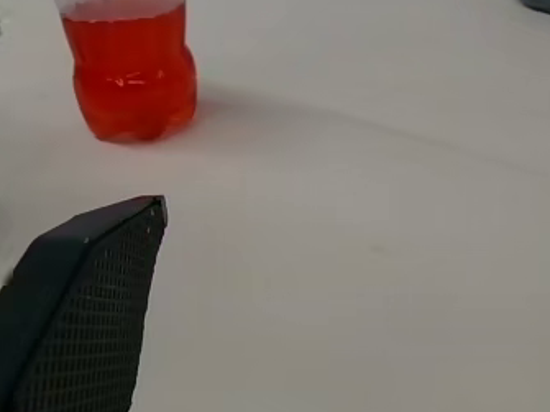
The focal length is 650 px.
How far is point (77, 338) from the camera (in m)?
0.068
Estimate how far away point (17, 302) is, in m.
0.066
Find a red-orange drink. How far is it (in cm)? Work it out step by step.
Pixel: (133, 73)
Opposite edges: (75, 76), (191, 58)
Apparent size = √((191 - 75)² + (76 - 58)²) = 117 px
Actual size ≈ 5.8 cm
Depth = focal length · actual size / apparent size = 650 · 5.8 / 117 = 32.2 cm
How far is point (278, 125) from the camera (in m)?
0.356
